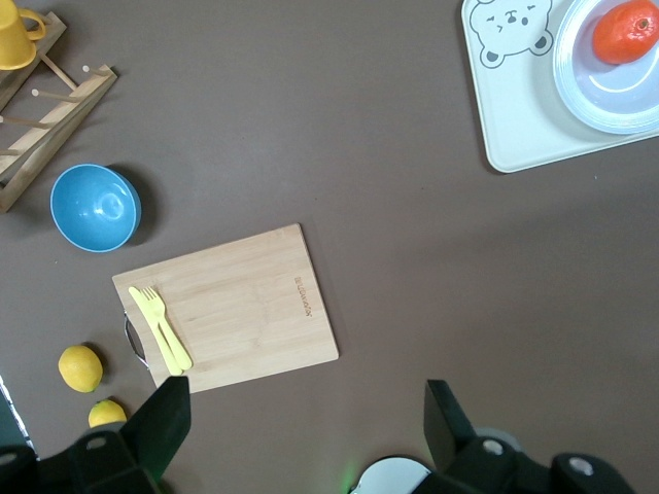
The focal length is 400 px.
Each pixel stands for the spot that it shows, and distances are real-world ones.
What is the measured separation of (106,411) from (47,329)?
179 millimetres

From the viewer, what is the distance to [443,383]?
142 millimetres

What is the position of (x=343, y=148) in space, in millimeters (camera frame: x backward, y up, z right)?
(-616, 158, 16)

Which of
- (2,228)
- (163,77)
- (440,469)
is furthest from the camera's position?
(2,228)

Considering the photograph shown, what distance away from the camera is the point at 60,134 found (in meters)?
0.614

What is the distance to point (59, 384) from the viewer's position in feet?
2.377

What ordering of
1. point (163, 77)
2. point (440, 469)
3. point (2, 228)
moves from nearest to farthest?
point (440, 469) < point (163, 77) < point (2, 228)

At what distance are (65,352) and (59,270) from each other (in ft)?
0.462

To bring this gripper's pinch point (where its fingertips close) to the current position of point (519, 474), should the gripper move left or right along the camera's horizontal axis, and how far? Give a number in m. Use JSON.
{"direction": "right", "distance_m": 0.057}

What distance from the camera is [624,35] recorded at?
0.522 m

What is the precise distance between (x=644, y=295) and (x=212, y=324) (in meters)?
0.708

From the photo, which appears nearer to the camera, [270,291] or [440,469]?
[440,469]

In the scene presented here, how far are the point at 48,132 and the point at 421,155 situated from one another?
56.3 centimetres

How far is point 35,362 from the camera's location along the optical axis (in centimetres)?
71.8

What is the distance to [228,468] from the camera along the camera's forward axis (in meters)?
0.745

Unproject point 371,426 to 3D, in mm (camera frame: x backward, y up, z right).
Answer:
(-712, -314, 69)

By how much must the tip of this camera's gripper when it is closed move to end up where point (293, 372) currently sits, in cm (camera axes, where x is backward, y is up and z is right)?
(-53.2, -14.8, -5.7)

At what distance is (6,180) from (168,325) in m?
0.342

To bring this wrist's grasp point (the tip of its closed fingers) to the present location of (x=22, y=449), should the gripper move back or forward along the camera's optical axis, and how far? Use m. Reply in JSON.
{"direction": "back", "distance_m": 0.063}

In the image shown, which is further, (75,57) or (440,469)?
(75,57)

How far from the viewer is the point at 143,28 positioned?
59.3cm

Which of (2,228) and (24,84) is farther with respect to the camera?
(2,228)

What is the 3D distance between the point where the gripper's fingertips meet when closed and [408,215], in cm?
50.0

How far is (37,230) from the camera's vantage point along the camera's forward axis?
666 millimetres

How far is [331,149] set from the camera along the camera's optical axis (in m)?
0.617

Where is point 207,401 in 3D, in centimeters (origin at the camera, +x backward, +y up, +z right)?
(-71.7, -27.2, -22.6)

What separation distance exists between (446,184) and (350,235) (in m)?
0.168
